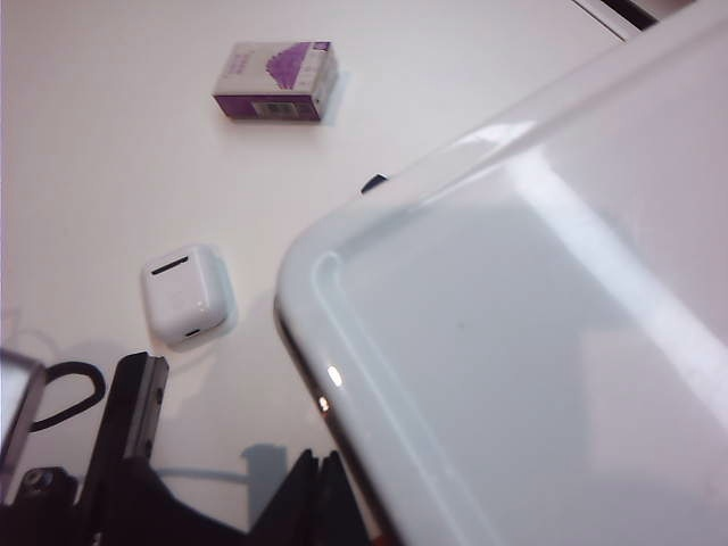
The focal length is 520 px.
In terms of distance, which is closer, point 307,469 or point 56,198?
point 307,469

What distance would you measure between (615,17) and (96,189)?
38.6cm

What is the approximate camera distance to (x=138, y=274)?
325 millimetres

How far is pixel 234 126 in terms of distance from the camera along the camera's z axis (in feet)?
1.241

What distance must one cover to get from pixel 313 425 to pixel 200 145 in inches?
8.93

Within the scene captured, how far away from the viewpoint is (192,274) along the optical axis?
0.289 m

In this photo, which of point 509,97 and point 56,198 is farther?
point 56,198

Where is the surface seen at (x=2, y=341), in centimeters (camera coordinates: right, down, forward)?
(-22.6, 4.3, 31.8)

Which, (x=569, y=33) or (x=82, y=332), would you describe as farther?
(x=569, y=33)

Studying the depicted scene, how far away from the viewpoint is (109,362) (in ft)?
0.972

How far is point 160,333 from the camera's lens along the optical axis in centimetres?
27.9

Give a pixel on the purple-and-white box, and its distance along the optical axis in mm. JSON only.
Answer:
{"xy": [274, 79], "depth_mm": 353}

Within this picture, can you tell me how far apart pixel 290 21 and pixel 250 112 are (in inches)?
4.54

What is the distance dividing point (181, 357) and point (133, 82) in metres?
0.264

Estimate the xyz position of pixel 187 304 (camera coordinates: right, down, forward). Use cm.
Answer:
(-9.9, 1.8, 27.9)

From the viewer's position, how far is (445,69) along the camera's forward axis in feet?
1.207

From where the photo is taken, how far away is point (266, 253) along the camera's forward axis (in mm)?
314

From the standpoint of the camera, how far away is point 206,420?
0.876 feet
